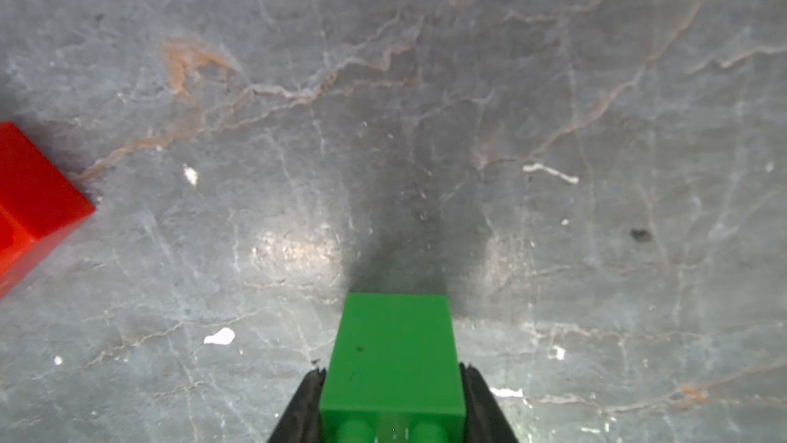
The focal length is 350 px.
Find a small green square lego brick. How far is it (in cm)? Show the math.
Position in the image: (394, 401)
Edges: (321, 398), (463, 398)
Apparent span = 463 − 321 = 142 px
Physical span ≈ 3.1 cm
Depth = focal length × physical span ÷ apparent span = 350 × 3.1 ÷ 142 = 7.6 cm
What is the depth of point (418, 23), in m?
0.086
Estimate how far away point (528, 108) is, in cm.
9.1
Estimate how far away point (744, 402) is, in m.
0.117
